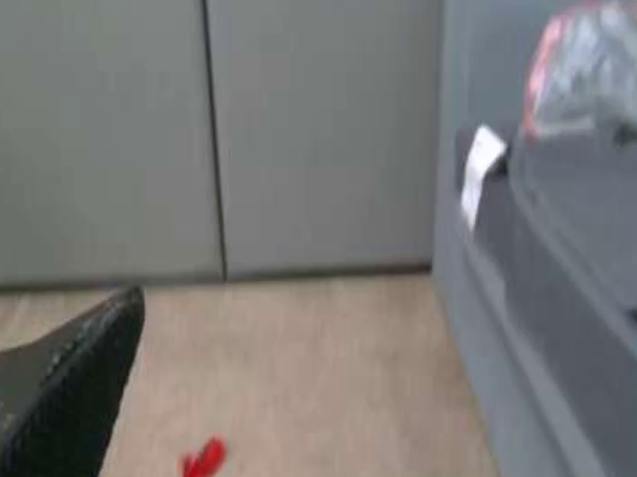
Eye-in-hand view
> Say whether the spot at pixel (x=349, y=380) sits closer to the lens than the spot at pixel (x=82, y=200) does. (yes/no)
Yes.
> dist the spot at pixel (x=82, y=200) to the spot at pixel (x=210, y=112)?
Approximately 26.6 cm.
> distance camera the spot at pixel (x=2, y=157)
Approximately 104.1 cm.
> How distant is the spot at pixel (x=349, y=380) from the spot at pixel (x=81, y=60)?
Approximately 59.5 cm.
